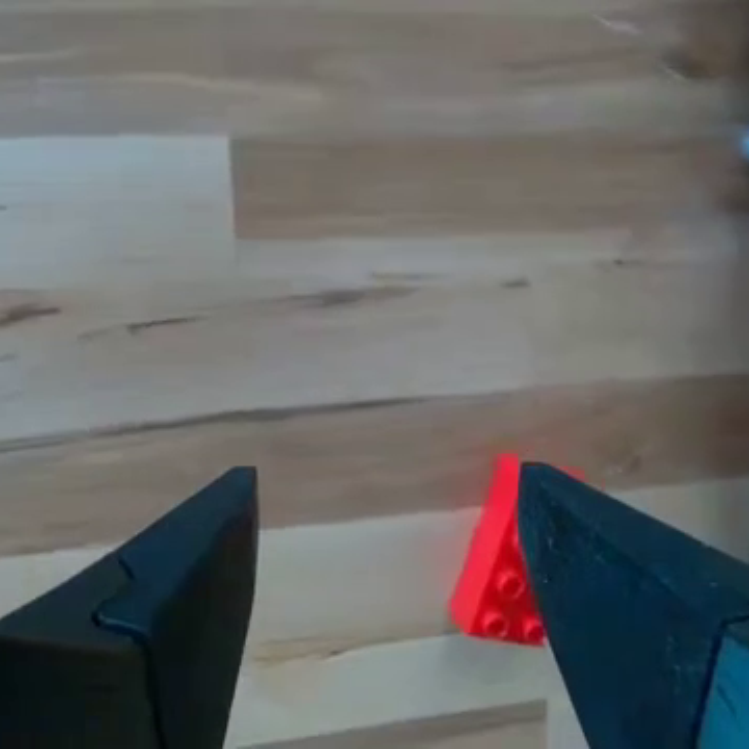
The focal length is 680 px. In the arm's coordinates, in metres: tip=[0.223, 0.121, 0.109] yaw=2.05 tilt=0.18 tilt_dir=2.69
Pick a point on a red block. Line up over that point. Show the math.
Red block: pixel (492, 606)
Where the gripper would land: (311, 338)
Error right in the picture ~ 0.062 m
Error up in the picture ~ -0.097 m
Picture right, in the arm's axes = (cos(yaw), sin(yaw)) = (cos(2.05), sin(2.05)) = (-0.461, 0.887)
Picture up, in the arm's axes = (-sin(yaw), cos(yaw)) = (-0.887, -0.461)
Move = error right * picture right + error up * picture up = 0.062 * (-0.461, 0.887) + (-0.097) * (-0.887, -0.461) = (0.057, 0.100) m
Goal = tip + move = (0.223, 0.121) + (0.057, 0.100) = (0.280, 0.221) m
Length of the move = sqrt(0.057**2 + 0.100**2) = 0.115 m
Lined up before the move (within 0.02 m)? 0.115 >= 0.02, so no
